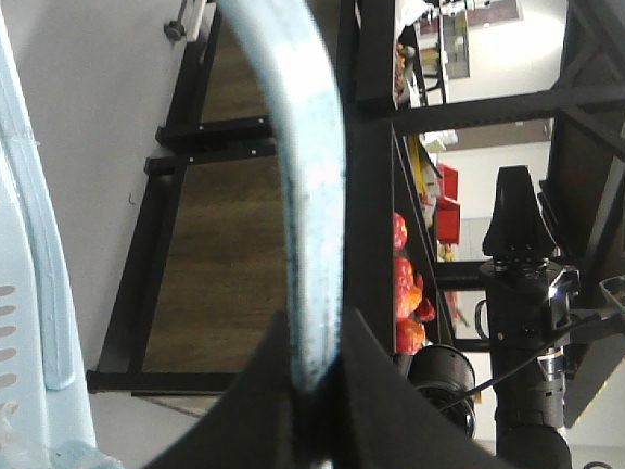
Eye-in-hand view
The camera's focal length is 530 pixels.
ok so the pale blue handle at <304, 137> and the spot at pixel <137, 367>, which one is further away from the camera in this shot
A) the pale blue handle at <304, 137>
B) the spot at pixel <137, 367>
B
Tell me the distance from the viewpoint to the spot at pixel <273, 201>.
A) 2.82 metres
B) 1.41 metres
B
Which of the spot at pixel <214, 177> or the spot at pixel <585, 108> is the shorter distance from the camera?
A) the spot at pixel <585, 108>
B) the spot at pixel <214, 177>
A
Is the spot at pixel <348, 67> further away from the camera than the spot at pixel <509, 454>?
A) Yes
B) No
A
